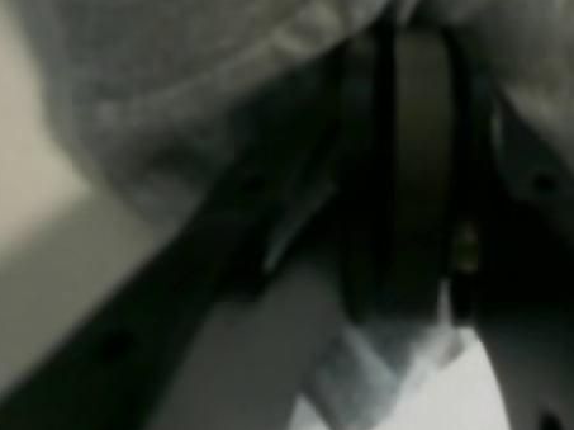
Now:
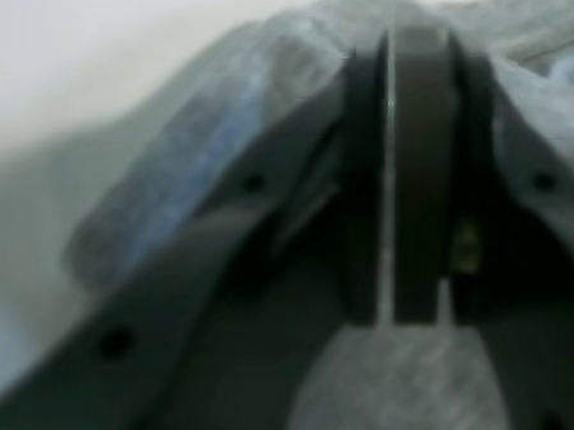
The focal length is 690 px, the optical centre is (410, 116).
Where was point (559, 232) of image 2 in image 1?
on the gripper
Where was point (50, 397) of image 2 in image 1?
on the gripper
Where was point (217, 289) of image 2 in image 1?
on the gripper
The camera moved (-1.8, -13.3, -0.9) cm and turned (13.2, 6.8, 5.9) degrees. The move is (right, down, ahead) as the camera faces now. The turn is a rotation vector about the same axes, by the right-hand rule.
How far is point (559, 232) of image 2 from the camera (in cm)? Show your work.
Match in image 1: it moves with the camera, so can't triangulate
Estimated depth ≈ 7.4 cm
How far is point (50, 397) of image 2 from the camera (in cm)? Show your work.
Match in image 1: it moves with the camera, so can't triangulate
Estimated depth ≈ 5.5 cm
